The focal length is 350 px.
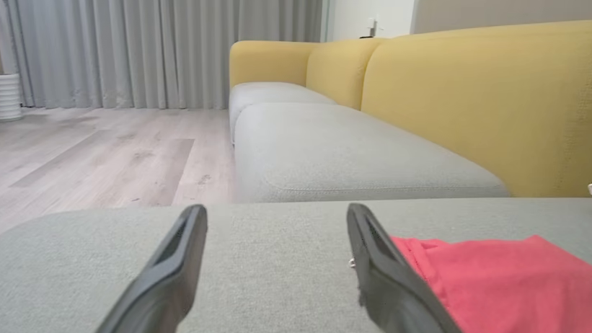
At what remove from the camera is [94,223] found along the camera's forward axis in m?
0.415

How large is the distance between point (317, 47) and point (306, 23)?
1.125 metres

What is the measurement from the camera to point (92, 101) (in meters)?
3.429

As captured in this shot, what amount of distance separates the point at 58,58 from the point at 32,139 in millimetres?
1467

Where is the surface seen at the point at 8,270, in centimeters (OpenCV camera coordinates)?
(-28.0, 10.1, 31.4)

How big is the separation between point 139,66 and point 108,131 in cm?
119.0

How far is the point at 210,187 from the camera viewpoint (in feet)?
5.054

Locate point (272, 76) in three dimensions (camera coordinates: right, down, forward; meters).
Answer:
(-0.192, -0.710, 2.833)

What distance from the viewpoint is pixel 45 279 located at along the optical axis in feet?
0.985

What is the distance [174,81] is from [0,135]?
5.352ft

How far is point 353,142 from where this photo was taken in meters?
0.887

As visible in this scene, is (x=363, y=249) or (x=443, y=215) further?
(x=443, y=215)

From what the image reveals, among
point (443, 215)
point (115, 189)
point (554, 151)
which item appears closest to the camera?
point (443, 215)

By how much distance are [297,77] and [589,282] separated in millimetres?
2697

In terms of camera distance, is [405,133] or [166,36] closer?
[405,133]

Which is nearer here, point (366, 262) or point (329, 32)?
point (366, 262)

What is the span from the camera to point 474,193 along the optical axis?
0.738 meters

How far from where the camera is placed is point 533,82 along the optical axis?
77.5 cm

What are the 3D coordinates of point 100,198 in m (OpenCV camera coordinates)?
(-0.793, 0.129, 1.371)

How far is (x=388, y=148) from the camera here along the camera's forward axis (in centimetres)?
87.6

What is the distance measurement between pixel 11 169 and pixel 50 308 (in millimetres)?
1819

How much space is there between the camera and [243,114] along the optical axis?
1.502 m

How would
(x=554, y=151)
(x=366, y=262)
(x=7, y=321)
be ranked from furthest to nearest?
1. (x=554, y=151)
2. (x=7, y=321)
3. (x=366, y=262)
